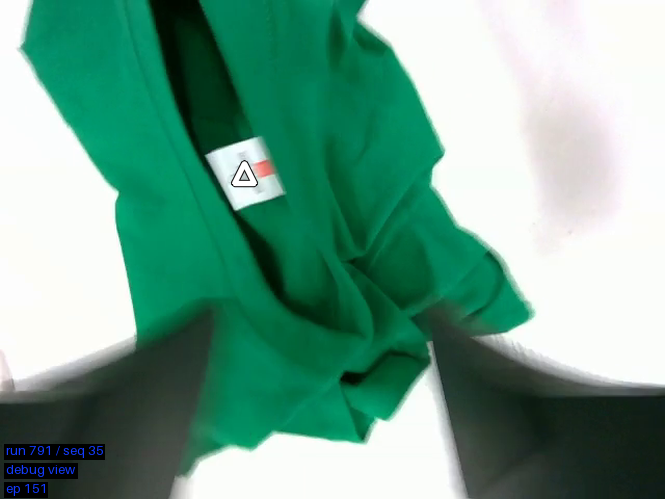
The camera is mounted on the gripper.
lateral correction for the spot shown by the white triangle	left
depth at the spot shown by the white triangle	0.194 meters
